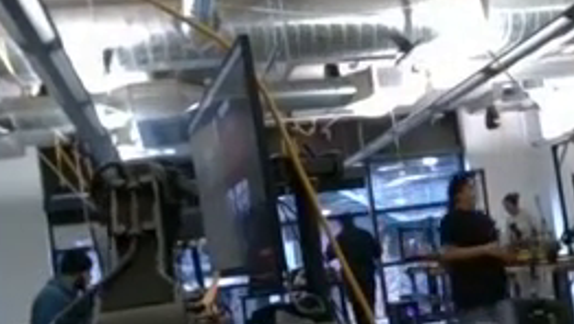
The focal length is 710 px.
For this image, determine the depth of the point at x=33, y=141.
about 5.231 meters

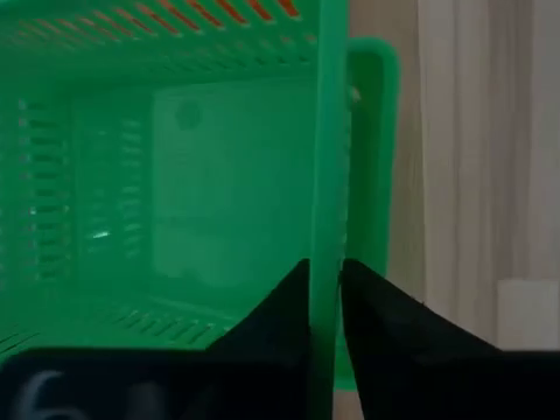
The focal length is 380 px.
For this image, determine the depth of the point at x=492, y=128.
about 0.272 meters

